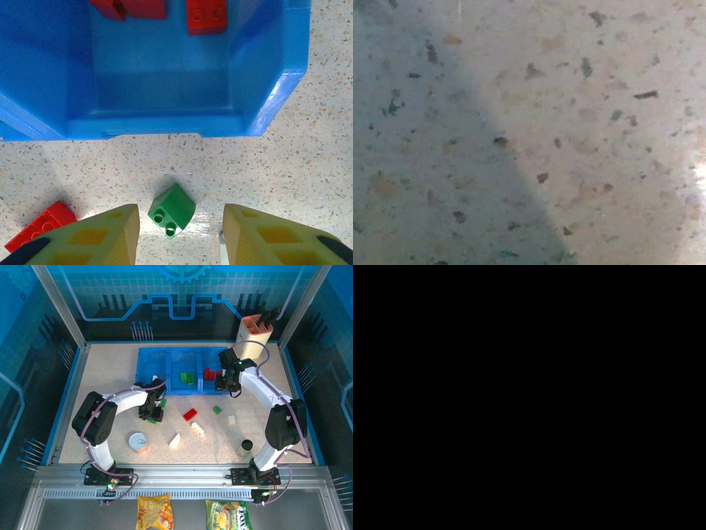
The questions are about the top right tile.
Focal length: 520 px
[request] In this photo, does the spot at pixel (475, 71) lie less than 15cm from the point the shot was taken from?
[reply] Yes
[request] Tell me the distance from the viewpoint to the spot at pixel (573, 11).
[reply] 7.0cm
[request] Report the point-to-point distance between the spot at pixel (475, 71) and the spot at pixel (460, 119).
[reply] 0.7cm
[request] Depth to the spot at pixel (614, 116), please.
[reply] 7.6cm
[request] At what distance from the camera does the spot at pixel (460, 119) appear?
[reply] 7.4cm
[request] Camera distance of the spot at pixel (353, 226)?
[reply] 7.8cm
[request] In this picture, how far from the camera is the spot at pixel (428, 12)?
[reply] 6.8cm
[request] The spot at pixel (539, 118) is how far from the camera?
[reply] 7.5cm
